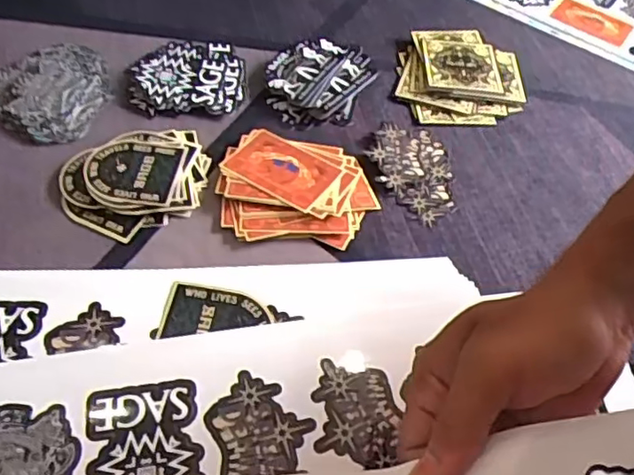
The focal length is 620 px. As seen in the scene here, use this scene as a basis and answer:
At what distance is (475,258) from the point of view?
443 mm

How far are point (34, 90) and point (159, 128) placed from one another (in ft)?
0.35

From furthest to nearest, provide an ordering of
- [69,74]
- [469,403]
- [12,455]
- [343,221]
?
[69,74] > [343,221] > [12,455] > [469,403]

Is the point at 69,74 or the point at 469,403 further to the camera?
the point at 69,74

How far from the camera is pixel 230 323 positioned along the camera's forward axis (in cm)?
36.9

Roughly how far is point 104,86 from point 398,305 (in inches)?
12.00

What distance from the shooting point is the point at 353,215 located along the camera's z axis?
45.2cm

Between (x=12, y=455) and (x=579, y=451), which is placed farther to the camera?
(x=12, y=455)

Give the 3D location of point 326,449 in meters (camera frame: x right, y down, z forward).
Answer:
(0.005, 0.113, 0.328)

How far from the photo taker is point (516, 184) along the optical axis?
487 mm

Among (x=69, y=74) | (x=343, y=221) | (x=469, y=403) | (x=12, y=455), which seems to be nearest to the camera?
(x=469, y=403)

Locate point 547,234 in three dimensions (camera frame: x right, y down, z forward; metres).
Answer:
(0.171, -0.002, 0.459)

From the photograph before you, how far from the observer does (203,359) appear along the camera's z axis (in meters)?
0.35

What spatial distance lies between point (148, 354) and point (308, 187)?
0.558ft

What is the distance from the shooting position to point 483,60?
560 mm

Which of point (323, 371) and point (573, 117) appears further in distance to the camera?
point (573, 117)

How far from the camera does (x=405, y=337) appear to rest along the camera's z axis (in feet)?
1.22

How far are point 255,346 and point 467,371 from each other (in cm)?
13.7

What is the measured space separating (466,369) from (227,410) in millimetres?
137

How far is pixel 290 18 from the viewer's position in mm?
585

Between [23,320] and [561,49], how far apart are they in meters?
0.52

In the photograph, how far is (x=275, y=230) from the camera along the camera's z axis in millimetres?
436

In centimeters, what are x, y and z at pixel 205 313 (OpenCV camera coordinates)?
(-6.7, 4.6, 37.2)
